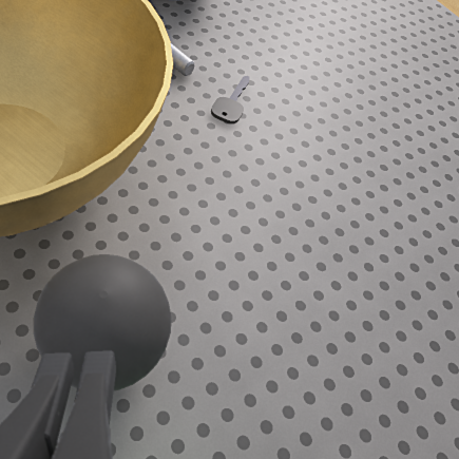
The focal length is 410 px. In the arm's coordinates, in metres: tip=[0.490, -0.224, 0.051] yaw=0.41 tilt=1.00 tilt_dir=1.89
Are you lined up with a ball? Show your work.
Ball: pixel (104, 316)
Going straight down, the gripper lands at: (91, 408)
Error right in the image ≈ 0.006 m
Error up in the image ≈ 0.024 m
Image right, in the arm's axes = (cos(yaw), sin(yaw)) = (cos(0.41), sin(0.41)) = (0.917, 0.399)
Image up, in the arm's axes = (-sin(yaw), cos(yaw)) = (-0.399, 0.917)
Move = error right × image right + error up × image up = 0.006 × (0.917, 0.399) + 0.024 × (-0.399, 0.917) = (-0.004, 0.024) m
Goal = tip + move = (0.490, -0.224) + (-0.004, 0.024) = (0.486, -0.200) m
Length of the move = √((-0.004)² + 0.024²) = 0.024 m
Lined up (within 0.02 m)? 0.024 ≥ 0.02, so no
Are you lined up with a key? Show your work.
Key: pixel (230, 104)
Going straight down, the gripper lands at: (91, 408)
Error right in the image ≈ 0.088 m
Error up in the image ≈ 0.204 m
Image right, in the arm's axes = (cos(yaw), sin(yaw)) = (cos(0.41), sin(0.41)) = (0.917, 0.399)
Image up, in the arm's axes = (-sin(yaw), cos(yaw)) = (-0.399, 0.917)
Move = error right × image right + error up × image up = 0.088 × (0.917, 0.399) + 0.204 × (-0.399, 0.917) = (-0.001, 0.222) m
Goal = tip + move = (0.490, -0.224) + (-0.001, 0.222) = (0.489, -0.002) m
Length of the move = √((-0.001)² + 0.222²) = 0.222 m
Lined up (within 0.02 m)? 0.222 ≥ 0.02, so no
